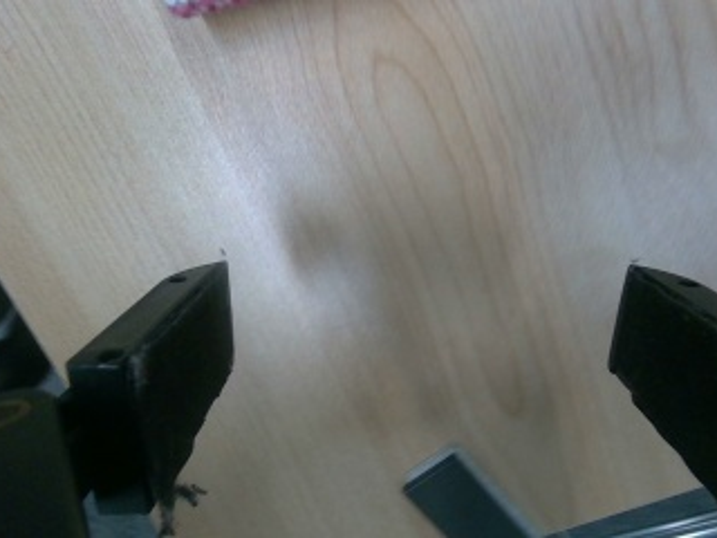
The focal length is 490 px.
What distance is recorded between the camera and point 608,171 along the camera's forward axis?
0.397 ft

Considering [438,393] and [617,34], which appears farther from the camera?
[438,393]

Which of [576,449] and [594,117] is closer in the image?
[594,117]

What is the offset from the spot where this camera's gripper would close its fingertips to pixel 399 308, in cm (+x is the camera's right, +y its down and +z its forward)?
(-0.1, 0.4, 2.4)

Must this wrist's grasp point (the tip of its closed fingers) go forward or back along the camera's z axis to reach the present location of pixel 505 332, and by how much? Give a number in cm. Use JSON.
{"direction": "forward", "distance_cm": 2.3}

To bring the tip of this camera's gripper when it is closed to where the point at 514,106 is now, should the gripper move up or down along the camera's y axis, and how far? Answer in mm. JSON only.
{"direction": "up", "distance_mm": 47}

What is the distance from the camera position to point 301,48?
0.12 metres

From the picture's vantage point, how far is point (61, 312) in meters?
0.15

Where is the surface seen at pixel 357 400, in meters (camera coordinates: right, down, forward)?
(0.000, 0.039, 0.144)

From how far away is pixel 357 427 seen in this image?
0.15m

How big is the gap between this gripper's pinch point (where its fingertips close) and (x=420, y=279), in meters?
0.02

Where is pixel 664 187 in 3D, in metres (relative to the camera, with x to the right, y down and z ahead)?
(0.078, -0.021, 0.121)

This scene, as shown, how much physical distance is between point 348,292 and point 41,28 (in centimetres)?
10.4

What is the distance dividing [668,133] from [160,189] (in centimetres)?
13.2

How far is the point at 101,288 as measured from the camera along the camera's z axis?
143mm

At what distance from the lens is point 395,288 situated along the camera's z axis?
0.13 metres

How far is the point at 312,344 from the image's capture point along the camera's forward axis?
0.463 feet

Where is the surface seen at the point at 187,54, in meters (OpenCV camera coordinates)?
(-0.043, -0.054, 0.124)

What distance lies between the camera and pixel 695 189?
0.12m

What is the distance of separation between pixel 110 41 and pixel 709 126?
0.15 meters

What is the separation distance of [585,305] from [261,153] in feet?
0.32

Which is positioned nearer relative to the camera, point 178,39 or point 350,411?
point 178,39

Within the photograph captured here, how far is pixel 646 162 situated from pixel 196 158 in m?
0.12

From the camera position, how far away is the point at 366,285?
0.443ft

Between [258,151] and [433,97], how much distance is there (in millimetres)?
47
